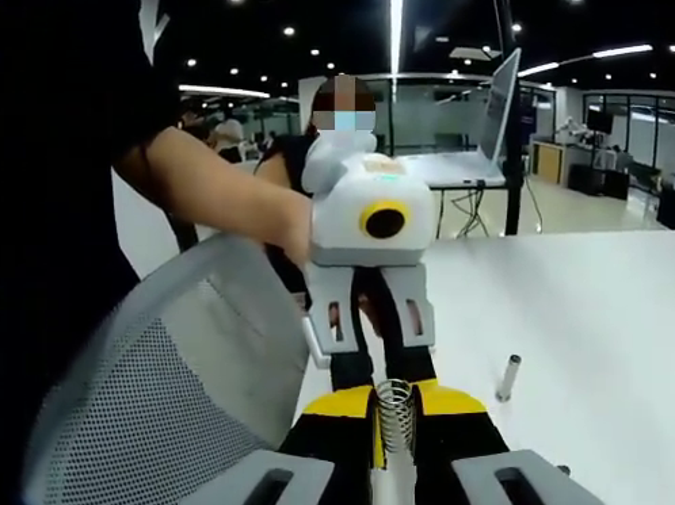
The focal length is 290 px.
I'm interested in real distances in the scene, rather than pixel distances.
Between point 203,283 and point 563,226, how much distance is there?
3.310 m

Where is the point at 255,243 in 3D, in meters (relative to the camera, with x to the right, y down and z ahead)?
(-0.103, -0.012, 0.351)

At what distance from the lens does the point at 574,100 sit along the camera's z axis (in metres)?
3.860

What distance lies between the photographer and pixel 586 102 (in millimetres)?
3690

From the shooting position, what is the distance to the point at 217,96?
5.137 metres

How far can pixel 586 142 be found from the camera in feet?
11.265

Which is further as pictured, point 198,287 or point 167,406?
point 198,287

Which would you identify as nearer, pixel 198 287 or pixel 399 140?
pixel 198 287

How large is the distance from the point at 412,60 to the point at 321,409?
617.3 cm

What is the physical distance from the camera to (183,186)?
0.278 metres

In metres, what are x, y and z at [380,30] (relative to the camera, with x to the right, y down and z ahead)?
(0.540, -3.777, 3.780)

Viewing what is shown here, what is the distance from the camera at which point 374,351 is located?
33.0 cm

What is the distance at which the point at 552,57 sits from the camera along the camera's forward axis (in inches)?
130.33

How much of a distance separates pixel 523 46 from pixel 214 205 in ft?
19.012

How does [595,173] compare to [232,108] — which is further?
[232,108]

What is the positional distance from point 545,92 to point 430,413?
6644mm

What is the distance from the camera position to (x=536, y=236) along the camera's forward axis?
558 mm

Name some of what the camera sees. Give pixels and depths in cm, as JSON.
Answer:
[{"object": "spring", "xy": [397, 420], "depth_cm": 11.2}]
